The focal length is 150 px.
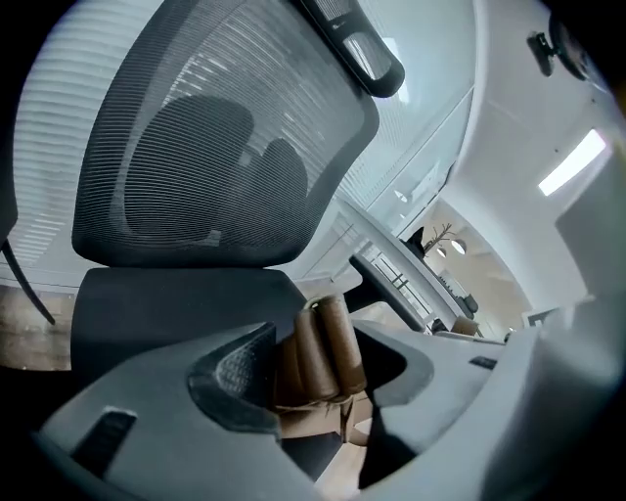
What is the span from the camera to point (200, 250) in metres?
0.243

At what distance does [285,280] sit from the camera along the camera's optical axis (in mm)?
422

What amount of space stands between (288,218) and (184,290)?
0.252m

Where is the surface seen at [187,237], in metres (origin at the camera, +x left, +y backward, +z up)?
(0.210, -0.206, 0.024)

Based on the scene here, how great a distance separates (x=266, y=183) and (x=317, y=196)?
140mm

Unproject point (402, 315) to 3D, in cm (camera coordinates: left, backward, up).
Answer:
(-20.2, -28.2, -14.3)

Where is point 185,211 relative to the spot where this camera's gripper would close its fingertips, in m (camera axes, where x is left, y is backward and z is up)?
(0.198, -0.068, 0.113)

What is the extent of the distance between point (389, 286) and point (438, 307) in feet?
0.847

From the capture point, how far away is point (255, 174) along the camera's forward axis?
221mm

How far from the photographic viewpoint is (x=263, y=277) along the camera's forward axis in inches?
14.88

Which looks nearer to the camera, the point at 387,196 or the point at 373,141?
the point at 373,141

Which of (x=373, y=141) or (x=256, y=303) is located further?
(x=373, y=141)

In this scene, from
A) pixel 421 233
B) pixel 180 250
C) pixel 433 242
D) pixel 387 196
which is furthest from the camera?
pixel 433 242

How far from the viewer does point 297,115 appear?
205 millimetres

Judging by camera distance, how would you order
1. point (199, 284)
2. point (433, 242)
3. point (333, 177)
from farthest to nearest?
point (433, 242), point (333, 177), point (199, 284)

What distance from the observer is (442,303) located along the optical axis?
37.4 cm

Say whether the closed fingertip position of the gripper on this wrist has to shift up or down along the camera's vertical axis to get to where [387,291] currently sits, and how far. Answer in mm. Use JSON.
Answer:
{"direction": "down", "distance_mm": 37}

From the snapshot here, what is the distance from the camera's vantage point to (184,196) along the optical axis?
164mm

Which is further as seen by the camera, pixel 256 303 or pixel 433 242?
pixel 433 242

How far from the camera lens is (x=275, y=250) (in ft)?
1.199

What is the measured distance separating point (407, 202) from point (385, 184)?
2.440ft

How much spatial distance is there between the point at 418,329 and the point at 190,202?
19.10 inches

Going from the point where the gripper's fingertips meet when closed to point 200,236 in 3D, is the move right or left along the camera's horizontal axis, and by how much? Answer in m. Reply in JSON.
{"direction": "left", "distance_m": 0.202}

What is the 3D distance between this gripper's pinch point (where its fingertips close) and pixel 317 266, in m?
1.149

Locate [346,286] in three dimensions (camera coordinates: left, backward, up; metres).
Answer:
(-0.440, -1.791, -0.436)

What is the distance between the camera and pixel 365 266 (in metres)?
0.339

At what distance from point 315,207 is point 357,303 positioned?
0.267m
